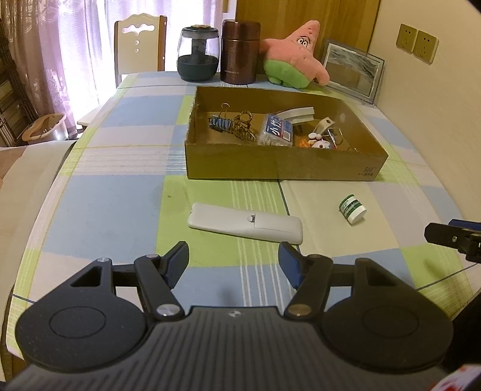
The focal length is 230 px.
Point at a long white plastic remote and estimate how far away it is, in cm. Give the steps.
Position in the image: (254, 224)
Opposite edges: (190, 214), (302, 231)
Size in the image = √((302 − 190)² + (231 − 214)²) = 113 px
Actual size ≈ 14.5 cm
Depth = focal length × actual size ÷ size in the image = 230 × 14.5 ÷ 113 = 29.5 cm
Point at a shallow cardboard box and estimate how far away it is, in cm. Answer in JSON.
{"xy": [214, 155], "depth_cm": 30.2}
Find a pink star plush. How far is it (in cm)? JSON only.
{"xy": [291, 64], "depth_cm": 55.5}
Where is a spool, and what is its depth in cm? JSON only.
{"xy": [351, 208], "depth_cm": 28.9}
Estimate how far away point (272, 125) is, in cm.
38.2
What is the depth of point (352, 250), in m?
0.27
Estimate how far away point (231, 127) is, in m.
0.41
